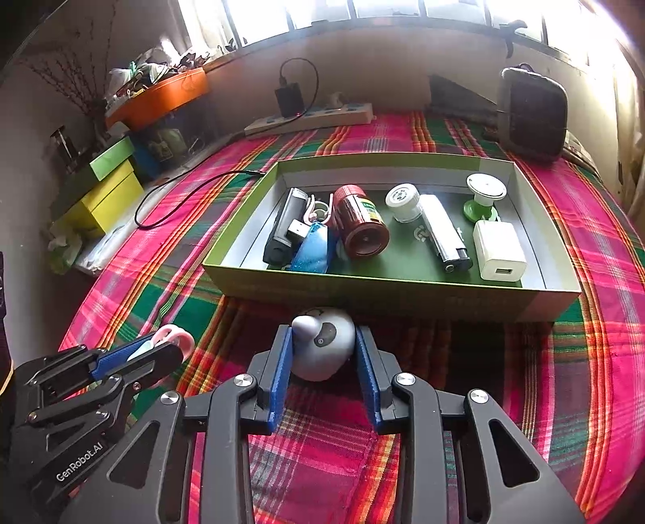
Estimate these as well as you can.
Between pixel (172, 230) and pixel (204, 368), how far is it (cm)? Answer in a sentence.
The estimated distance from pixel (172, 230) to pixel (204, 368) is 20.9 centimetres.
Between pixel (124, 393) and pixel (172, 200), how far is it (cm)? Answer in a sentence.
The estimated distance from pixel (124, 393) to pixel (172, 200) is 34.5 centimetres.
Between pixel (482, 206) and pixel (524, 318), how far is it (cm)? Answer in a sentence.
The estimated distance from pixel (482, 206) to pixel (524, 318) is 9.7 centimetres.
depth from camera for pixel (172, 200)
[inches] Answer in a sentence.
From the viewpoint of this photo, pixel (172, 200) is 13.4 inches away.
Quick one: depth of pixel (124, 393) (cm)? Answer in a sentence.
From the lens, pixel (124, 393) is about 8.1 centimetres away.
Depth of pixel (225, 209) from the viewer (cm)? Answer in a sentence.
Relative to the camera, pixel (225, 209) sits at a depth of 27.0 centimetres.
